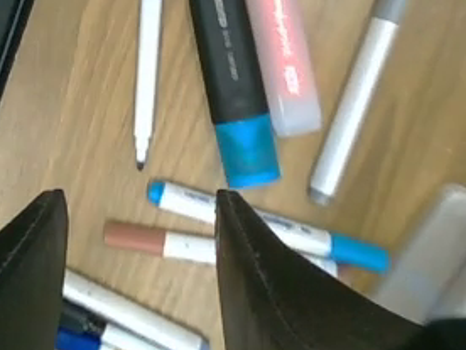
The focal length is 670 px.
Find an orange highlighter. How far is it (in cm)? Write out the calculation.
Location: (272, 32)
Edge pixels: (249, 12), (295, 3)
Span in pixels = sqrt((295 - 249)^2 + (12 - 3)^2) = 47 px
Physical span: about 2.1 cm
Depth = focal length * physical span / span in pixels = 670 * 2.1 / 47 = 29.9 cm
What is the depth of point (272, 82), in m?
0.309
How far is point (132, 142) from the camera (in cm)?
32.7
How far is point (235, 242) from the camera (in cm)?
11.0
